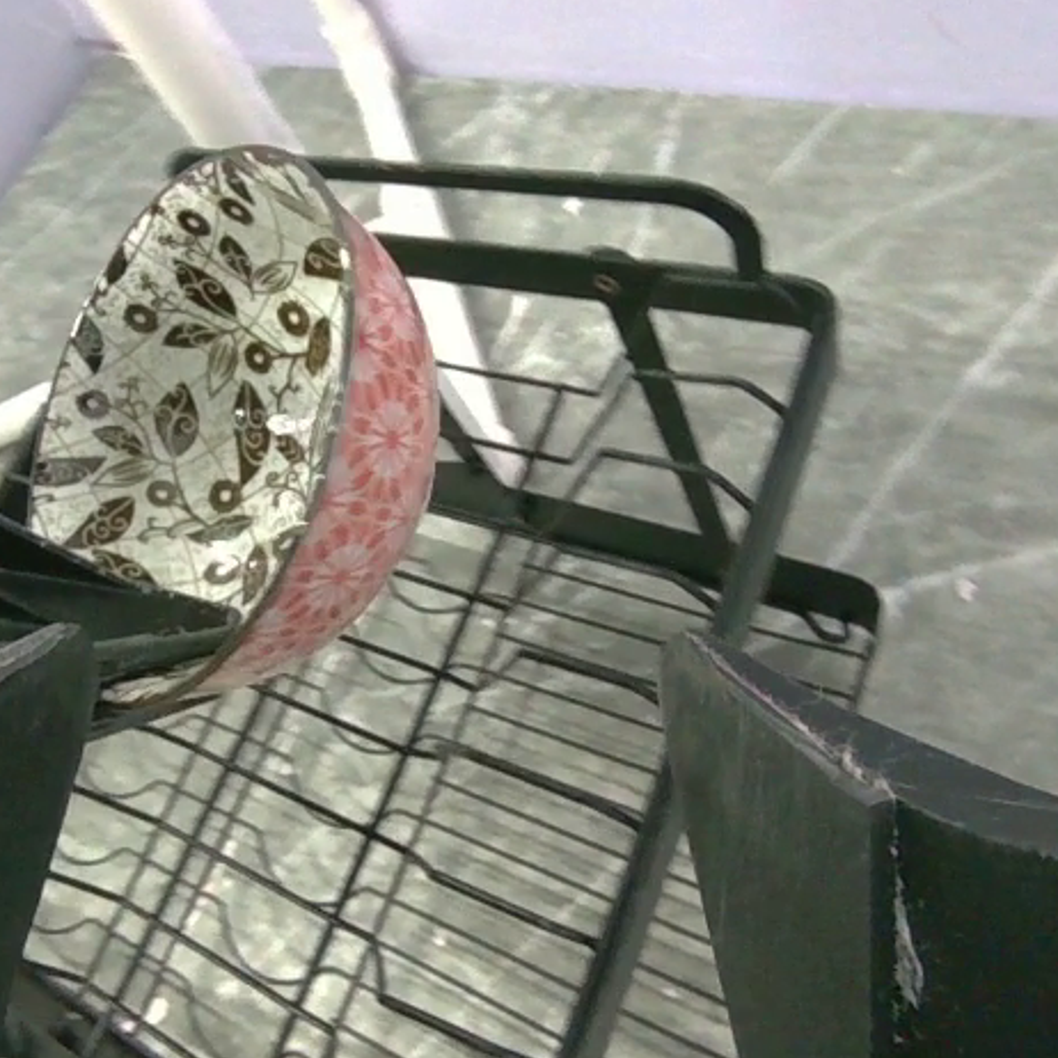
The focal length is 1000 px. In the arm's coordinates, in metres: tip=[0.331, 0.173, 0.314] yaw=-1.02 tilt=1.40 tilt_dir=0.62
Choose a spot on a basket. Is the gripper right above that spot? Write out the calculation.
Basket: pixel (372, 887)
Where the gripper would land: (692, 916)
Gap right in the picture ≈ -0.140 m
Gap up in the picture ≈ 0.020 m
Picture right, in the arm's axes = (cos(yaw), sin(yaw)) = (cos(-1.02), sin(-1.02)) = (0.523, -0.852)
Picture up, in the arm's axes = (-sin(yaw), cos(yaw)) = (0.852, 0.523)
Move = gap right × picture right + gap up × picture up = -0.140 × (0.523, -0.852) + 0.020 × (0.852, 0.523) = (-0.056, 0.130) m
Goal = tip + move = (0.331, 0.173) + (-0.056, 0.130) = (0.275, 0.303) m
Length of the move = √((-0.056)² + 0.130²) = 0.142 m
Lined up (within 0.02 m)? 0.142 ≥ 0.02, so no
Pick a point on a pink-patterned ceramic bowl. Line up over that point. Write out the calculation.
Pink-patterned ceramic bowl: pixel (237, 436)
Where the gripper would land: (692, 916)
Gap right in the picture ≈ -0.056 m
Gap up in the picture ≈ 0.079 m
Picture right, in the arm's axes = (cos(yaw), sin(yaw)) = (cos(-1.02), sin(-1.02)) = (0.523, -0.852)
Picture up, in the arm's axes = (-sin(yaw), cos(yaw)) = (0.852, 0.523)
Move = gap right × picture right + gap up × picture up = -0.056 × (0.523, -0.852) + 0.079 × (0.852, 0.523) = (0.038, 0.089) m
Goal = tip + move = (0.331, 0.173) + (0.038, 0.089) = (0.369, 0.262) m
Length of the move = √(0.038² + 0.089²) = 0.097 m
Already lined up (within 0.02 m)? 0.097 ≥ 0.02, so no
